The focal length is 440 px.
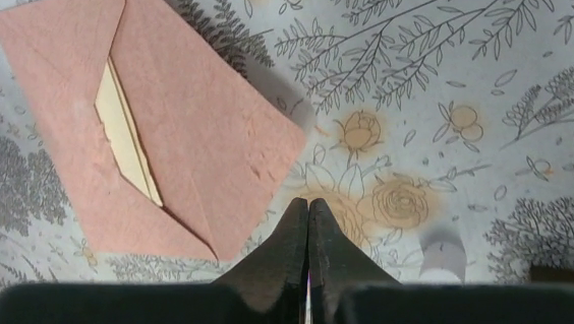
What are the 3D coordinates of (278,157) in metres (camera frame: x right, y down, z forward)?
(-0.004, -0.002, 0.200)

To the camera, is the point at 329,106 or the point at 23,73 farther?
the point at 23,73

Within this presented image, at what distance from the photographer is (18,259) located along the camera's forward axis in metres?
0.375

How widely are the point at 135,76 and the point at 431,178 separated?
0.159 metres

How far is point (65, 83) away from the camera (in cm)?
25.7

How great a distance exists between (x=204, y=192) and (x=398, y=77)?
0.126 m

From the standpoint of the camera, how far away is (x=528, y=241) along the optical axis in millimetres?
186

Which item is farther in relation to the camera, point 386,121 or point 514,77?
point 386,121

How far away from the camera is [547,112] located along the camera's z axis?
0.161m

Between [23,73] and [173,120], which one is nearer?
[173,120]

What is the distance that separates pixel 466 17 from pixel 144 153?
18.5 centimetres

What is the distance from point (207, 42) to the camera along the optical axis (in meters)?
0.210

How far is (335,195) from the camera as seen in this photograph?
0.218m

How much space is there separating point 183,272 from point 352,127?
16.3 cm

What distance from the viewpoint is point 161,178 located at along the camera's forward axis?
0.263m

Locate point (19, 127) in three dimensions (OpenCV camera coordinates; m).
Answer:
(-0.175, -0.023, 0.297)

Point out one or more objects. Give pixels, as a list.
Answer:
- small white cap [442, 277]

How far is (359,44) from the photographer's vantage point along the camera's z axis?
0.590 ft
